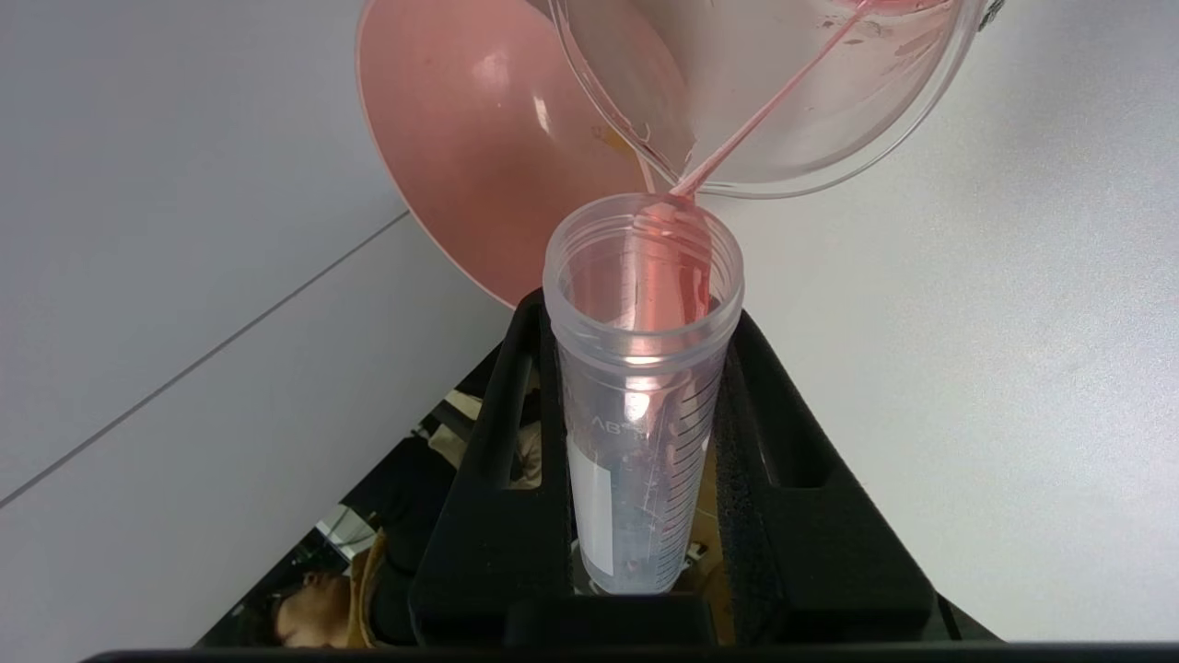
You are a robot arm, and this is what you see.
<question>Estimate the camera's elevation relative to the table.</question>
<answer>It's 21.0 cm up.</answer>
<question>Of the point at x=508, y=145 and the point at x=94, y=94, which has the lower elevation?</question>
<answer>It's the point at x=508, y=145.</answer>
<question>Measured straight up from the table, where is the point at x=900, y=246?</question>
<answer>Its height is 0.0 cm.</answer>
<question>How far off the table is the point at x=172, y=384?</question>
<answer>Its height is 20.2 cm.</answer>
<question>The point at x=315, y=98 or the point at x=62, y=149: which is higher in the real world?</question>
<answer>It's the point at x=62, y=149.</answer>
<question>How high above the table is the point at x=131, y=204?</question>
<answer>It's 16.5 cm up.</answer>
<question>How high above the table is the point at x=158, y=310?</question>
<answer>Its height is 18.3 cm.</answer>
